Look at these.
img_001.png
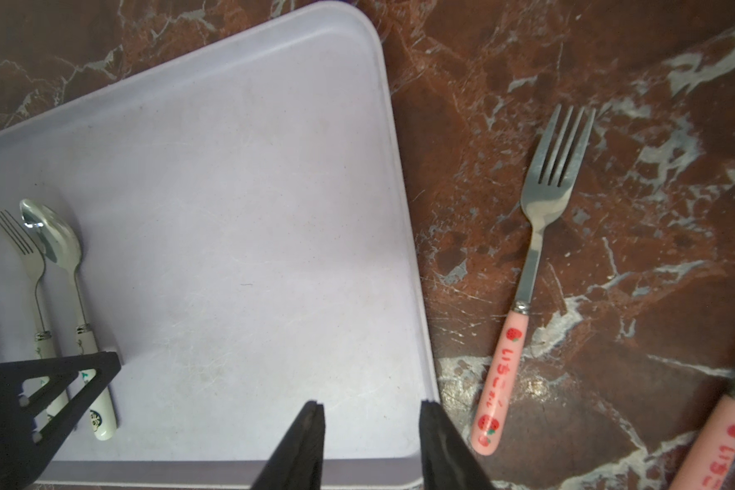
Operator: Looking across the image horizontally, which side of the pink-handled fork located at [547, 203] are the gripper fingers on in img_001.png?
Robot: left
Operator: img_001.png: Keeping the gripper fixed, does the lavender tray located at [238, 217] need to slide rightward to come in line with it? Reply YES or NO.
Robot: YES
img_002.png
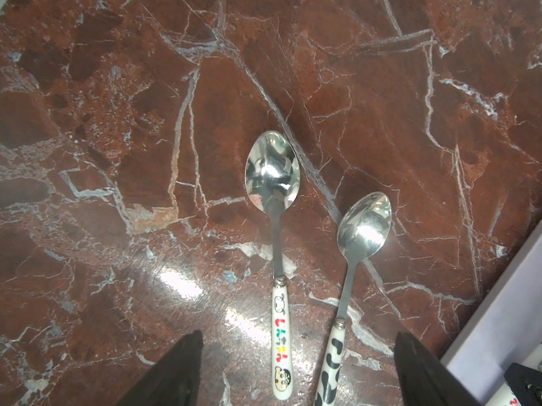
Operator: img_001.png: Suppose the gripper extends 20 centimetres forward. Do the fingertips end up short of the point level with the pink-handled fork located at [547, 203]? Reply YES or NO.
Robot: NO
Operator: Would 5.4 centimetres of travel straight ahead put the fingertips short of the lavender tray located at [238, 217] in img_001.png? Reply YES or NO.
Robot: YES
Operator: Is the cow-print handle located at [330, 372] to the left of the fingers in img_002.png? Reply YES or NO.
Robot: NO
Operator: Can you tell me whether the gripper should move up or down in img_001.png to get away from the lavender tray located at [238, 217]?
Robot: down
